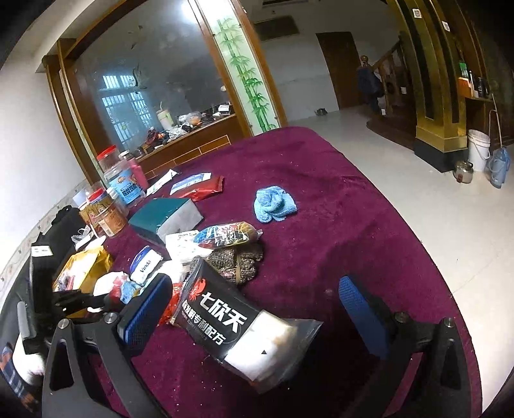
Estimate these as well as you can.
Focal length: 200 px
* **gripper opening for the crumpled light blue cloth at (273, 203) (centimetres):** 5.7
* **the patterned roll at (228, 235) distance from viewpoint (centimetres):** 17.8
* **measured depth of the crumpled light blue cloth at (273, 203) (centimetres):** 25.6
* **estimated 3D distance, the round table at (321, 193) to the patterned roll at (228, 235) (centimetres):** 17.4
